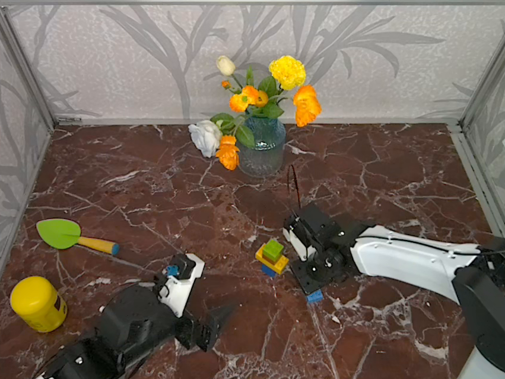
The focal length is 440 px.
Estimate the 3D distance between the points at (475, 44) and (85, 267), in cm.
107.6
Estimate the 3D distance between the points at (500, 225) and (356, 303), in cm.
45.0
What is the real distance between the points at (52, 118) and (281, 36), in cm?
67.7
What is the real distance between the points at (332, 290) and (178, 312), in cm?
37.6
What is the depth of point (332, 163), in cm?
115.1
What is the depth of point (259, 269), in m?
0.947
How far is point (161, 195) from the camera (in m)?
1.081
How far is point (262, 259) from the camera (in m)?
0.905
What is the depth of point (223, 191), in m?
1.087
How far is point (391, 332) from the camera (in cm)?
86.3
